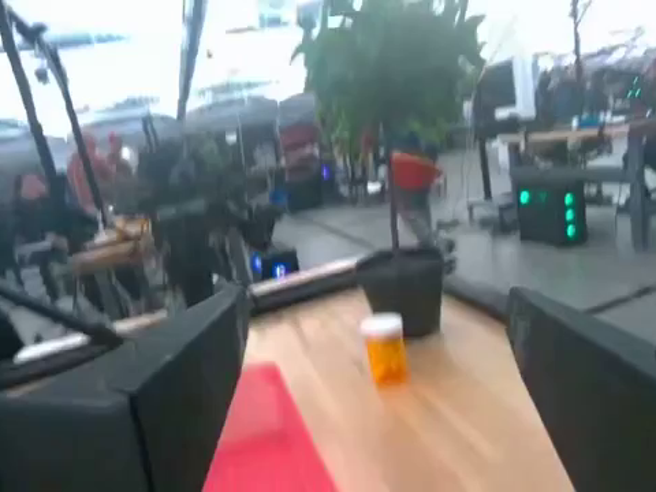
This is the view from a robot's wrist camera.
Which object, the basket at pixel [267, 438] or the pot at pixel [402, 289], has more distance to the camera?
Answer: The pot is the more distant one.
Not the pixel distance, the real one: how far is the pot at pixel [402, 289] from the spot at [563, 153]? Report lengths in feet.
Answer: Somewhere around 12 ft.
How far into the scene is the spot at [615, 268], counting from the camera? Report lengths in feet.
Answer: 9 ft, roughly.
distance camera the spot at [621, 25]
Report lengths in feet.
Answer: It's about 11 ft away.
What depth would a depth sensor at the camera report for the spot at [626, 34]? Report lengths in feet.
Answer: 11 ft from the camera.
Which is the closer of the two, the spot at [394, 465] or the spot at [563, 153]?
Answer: Should be the spot at [394, 465].
